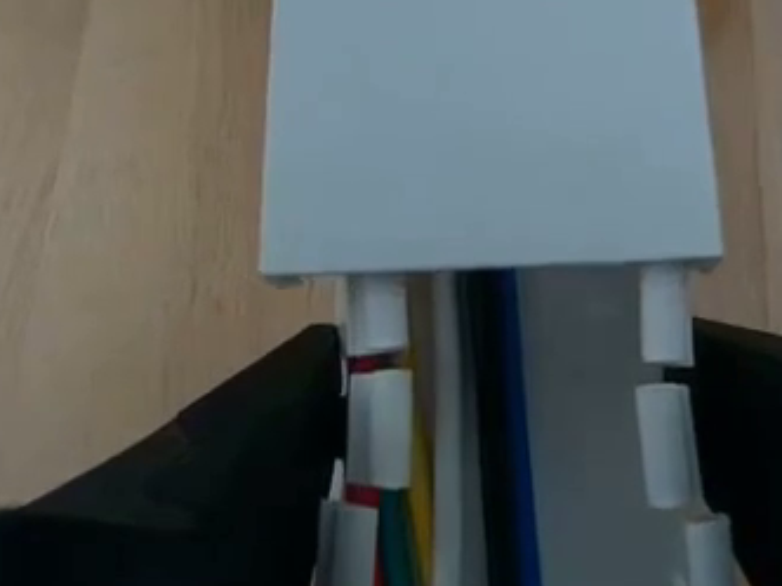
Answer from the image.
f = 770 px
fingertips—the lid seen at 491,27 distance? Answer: 4.7 centimetres
